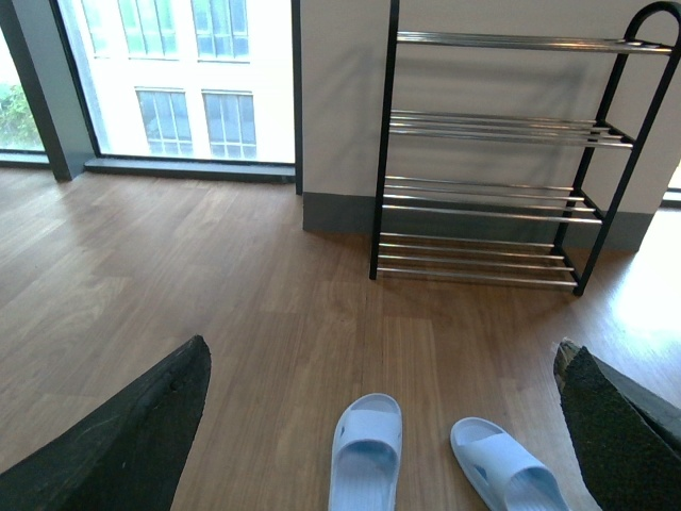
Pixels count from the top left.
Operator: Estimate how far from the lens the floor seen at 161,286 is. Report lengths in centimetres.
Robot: The z-distance from the camera to the floor seen at 161,286 is 96.6 cm.
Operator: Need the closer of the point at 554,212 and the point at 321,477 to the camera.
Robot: When the point at 554,212 and the point at 321,477 are compared by distance to the camera, the closer is the point at 321,477.
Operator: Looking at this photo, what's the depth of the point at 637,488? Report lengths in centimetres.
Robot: By my estimate, the point at 637,488 is 7.4 cm from the camera.
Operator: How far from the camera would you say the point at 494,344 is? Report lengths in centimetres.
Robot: Seen from the camera, the point at 494,344 lies at a depth of 81.8 cm.
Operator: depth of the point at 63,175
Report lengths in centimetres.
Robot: The picture puts the point at 63,175 at a depth of 152.7 cm.
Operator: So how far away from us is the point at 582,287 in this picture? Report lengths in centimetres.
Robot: The camera is separated from the point at 582,287 by 93.1 cm.
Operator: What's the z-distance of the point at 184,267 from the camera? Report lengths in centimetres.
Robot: In this image, the depth of the point at 184,267 is roughly 102.8 cm.
